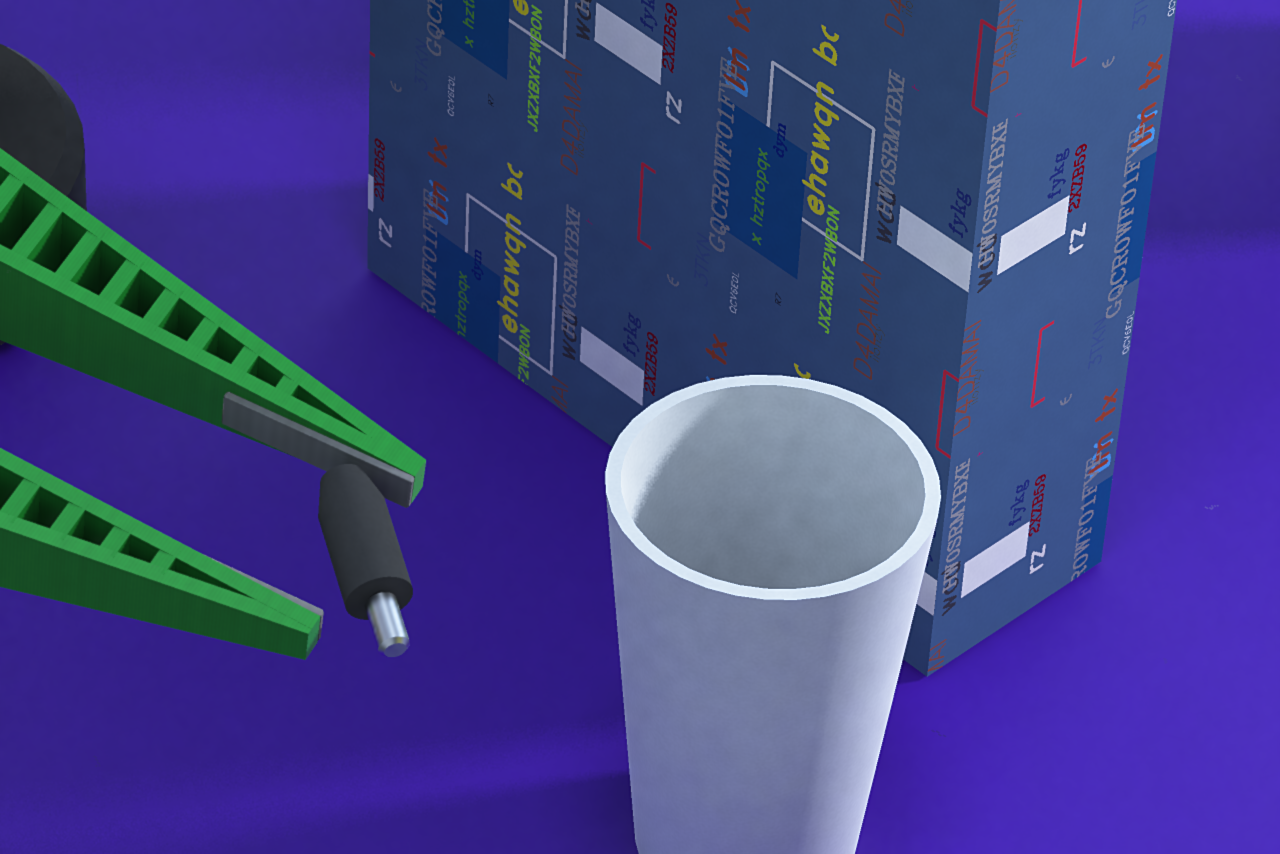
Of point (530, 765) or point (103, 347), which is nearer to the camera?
point (103, 347)

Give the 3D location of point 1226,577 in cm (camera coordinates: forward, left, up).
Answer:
(116.7, -12.8, -3.3)

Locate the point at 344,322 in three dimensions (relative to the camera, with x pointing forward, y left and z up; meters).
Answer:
(1.219, 0.067, 0.024)

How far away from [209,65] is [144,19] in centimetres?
2.4

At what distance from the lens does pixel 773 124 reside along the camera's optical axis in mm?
1091

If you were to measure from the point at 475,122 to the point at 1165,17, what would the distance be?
6.95 inches

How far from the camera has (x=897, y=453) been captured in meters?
1.05

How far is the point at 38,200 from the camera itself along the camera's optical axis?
0.94m

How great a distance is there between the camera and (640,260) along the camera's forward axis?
3.769ft

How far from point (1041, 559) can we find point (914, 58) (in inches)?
5.75

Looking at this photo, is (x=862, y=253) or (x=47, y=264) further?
(x=862, y=253)

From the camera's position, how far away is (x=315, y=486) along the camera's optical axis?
1.18 m

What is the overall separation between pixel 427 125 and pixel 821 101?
0.457 feet

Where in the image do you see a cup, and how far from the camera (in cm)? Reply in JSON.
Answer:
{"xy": [754, 666], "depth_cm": 102.8}

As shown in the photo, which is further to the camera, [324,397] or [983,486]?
[983,486]

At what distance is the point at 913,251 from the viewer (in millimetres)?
1075

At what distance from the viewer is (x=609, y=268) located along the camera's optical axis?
115.9cm

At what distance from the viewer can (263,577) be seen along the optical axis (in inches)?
45.44
